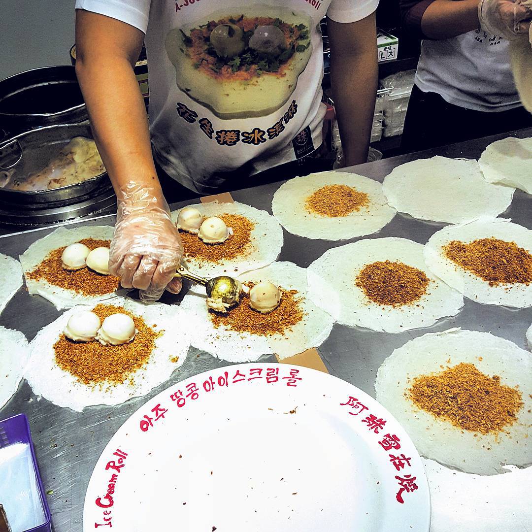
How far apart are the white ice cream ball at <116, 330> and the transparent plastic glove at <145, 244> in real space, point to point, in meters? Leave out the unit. 0.114
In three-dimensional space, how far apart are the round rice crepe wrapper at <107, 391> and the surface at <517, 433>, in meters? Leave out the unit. 0.476
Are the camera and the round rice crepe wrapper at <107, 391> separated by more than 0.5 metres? Yes
